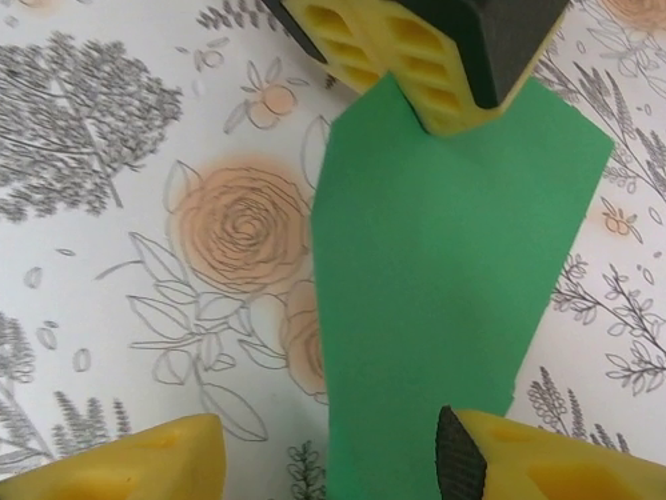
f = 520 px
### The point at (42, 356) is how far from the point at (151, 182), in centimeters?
That's roughly 5.3 centimeters.

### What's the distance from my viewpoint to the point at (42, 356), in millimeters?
That's 126 millimeters.

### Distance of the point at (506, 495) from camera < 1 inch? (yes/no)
no

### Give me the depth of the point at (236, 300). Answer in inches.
Approximately 5.5 inches.

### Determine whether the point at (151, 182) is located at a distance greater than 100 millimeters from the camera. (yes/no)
yes

